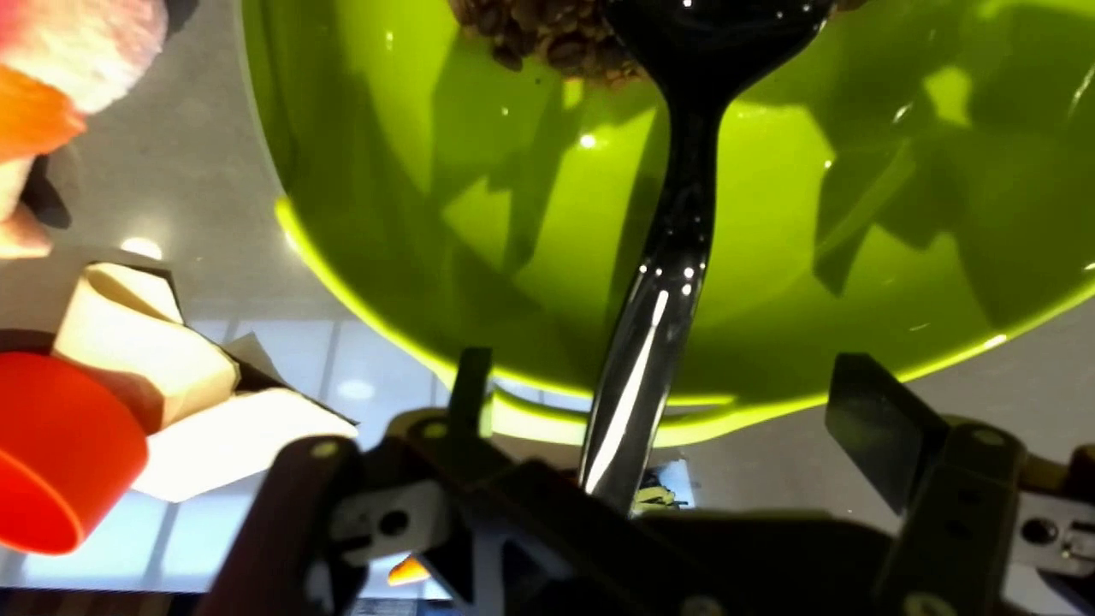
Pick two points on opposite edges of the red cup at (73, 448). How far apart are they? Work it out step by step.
Actual size ~ 8.4 cm
Edge pixels: (73, 364), (73, 549)
Size in the image = 549 - 364 = 185 px
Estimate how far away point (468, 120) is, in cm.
18.7
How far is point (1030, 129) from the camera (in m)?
0.16
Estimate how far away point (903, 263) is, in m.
0.18
